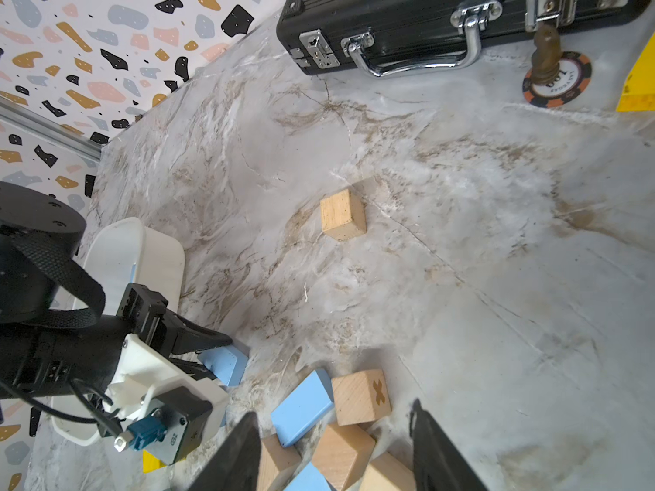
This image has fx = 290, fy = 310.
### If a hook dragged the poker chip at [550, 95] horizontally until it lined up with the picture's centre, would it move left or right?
left

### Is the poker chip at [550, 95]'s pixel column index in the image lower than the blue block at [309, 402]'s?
no

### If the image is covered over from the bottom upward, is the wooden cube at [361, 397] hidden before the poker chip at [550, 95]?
yes

